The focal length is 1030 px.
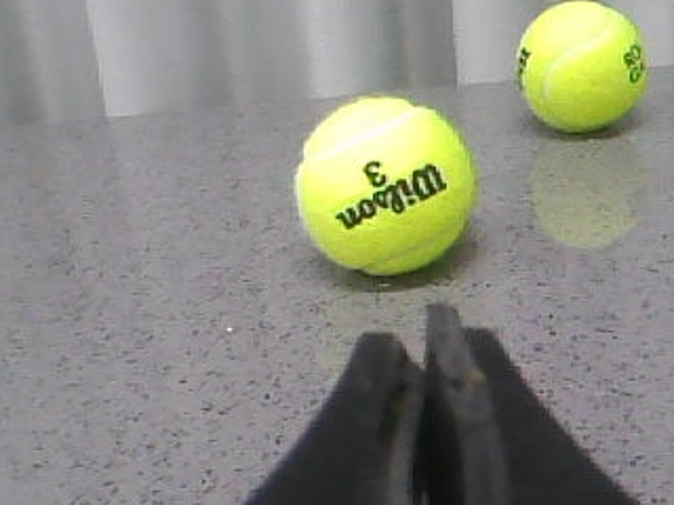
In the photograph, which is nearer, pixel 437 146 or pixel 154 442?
pixel 154 442

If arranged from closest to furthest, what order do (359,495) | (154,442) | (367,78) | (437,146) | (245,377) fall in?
1. (359,495)
2. (154,442)
3. (245,377)
4. (437,146)
5. (367,78)

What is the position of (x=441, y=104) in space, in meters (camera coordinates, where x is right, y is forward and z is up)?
(0.064, 0.625, 0.091)

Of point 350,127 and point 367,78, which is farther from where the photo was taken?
point 367,78

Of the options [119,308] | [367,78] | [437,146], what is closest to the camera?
[437,146]

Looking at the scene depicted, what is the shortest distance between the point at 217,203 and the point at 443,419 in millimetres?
404

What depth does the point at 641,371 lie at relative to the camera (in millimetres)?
313

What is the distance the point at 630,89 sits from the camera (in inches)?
20.10

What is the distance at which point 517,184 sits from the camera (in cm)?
47.5

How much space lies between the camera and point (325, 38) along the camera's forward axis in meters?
0.649

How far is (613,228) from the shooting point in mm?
412

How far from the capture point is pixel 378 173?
1.196 ft

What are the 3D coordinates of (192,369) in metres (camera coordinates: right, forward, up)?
(-0.047, 0.353, -0.038)

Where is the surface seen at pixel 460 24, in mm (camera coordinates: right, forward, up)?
(78, 646, 146)

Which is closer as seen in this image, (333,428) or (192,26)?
(333,428)

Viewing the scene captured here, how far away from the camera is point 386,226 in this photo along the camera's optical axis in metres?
0.368

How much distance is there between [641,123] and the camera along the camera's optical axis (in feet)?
1.770

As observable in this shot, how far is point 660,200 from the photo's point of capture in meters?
0.434

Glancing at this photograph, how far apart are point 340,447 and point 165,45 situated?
0.603 metres

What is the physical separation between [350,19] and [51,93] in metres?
0.205

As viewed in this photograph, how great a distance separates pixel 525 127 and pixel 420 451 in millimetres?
469
